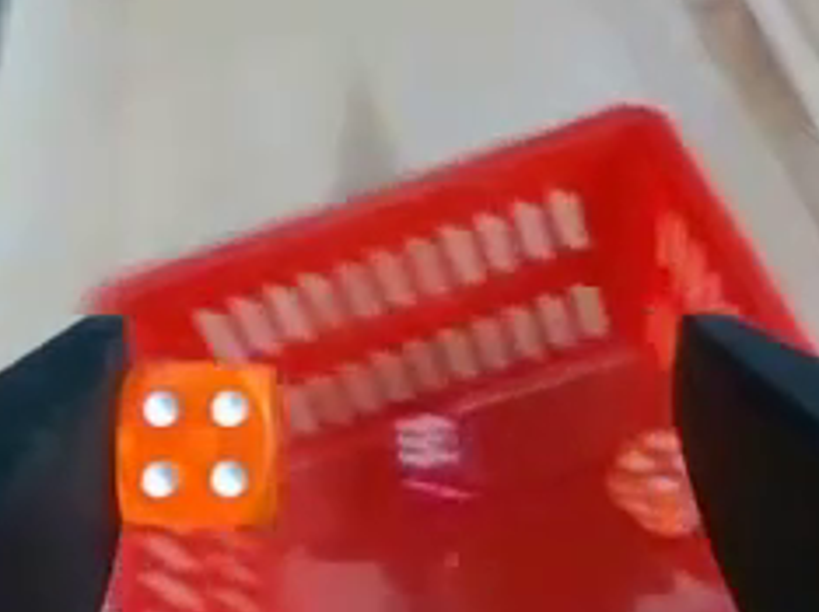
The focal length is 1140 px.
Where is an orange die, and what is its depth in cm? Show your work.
Location: (194, 449)
Opposite edges: (197, 361), (197, 529)
Size in pixels = 529 - 361 = 168 px
Actual size ≈ 1.5 cm
Depth = focal length · actual size / size in pixels = 1140 · 1.5 / 168 = 10.2 cm
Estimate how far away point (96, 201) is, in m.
0.320
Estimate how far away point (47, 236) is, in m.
0.317
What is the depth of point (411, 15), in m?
0.336
